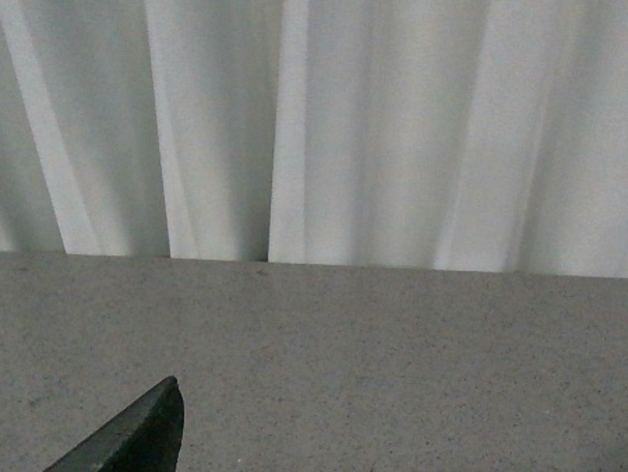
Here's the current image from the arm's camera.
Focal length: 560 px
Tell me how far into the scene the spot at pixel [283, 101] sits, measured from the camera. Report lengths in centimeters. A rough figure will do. 57cm.
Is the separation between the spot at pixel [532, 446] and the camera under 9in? Nope.
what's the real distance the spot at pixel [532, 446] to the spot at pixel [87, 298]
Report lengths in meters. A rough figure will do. 0.48m.
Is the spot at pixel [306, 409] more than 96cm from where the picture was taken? Nope.
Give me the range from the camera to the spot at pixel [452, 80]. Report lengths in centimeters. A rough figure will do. 57cm.
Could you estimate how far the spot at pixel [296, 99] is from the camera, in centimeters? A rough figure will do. 57cm.
